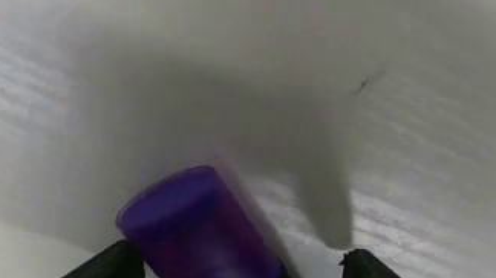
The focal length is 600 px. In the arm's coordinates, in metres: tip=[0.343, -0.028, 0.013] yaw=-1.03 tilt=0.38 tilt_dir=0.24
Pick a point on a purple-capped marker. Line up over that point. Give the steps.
Purple-capped marker: at (196, 235)
Spot straight below the gripper: (238, 255)
Gap right in the picture: about -0.010 m
Gap up in the picture: about 0.014 m
Picture right, in the arm's axes = (cos(yaw), sin(yaw)) = (cos(-1.03), sin(-1.03)) = (0.515, -0.857)
Picture up, in the arm's axes = (-sin(yaw), cos(yaw)) = (0.857, 0.515)
Move = gap right * picture right + gap up * picture up = -0.010 * (0.515, -0.857) + 0.014 * (0.857, 0.515) = (0.007, 0.016) m
New position = tip + move = (0.343, -0.028) + (0.007, 0.016) = (0.350, -0.012) m
Length of the move = sqrt(0.007^2 + 0.016^2) = 0.017 m
Lined up to begin with (within 0.02 m)? 0.017 < 0.02, so yes
